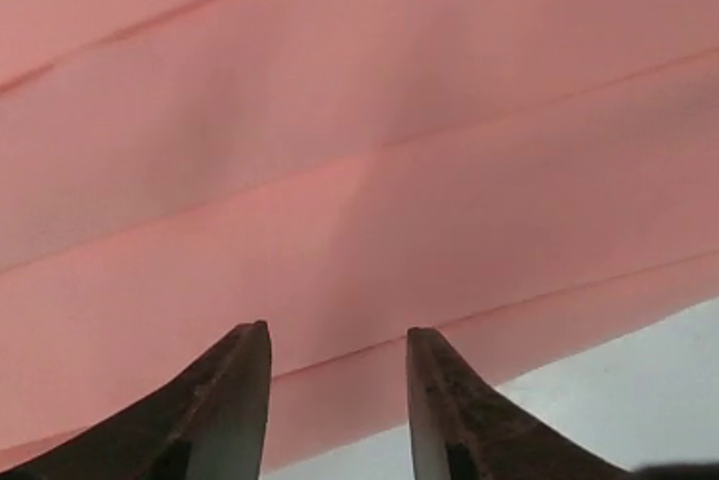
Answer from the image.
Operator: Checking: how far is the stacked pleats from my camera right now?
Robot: 0.185 metres.
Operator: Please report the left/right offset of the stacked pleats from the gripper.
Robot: Right: 0.005 metres.
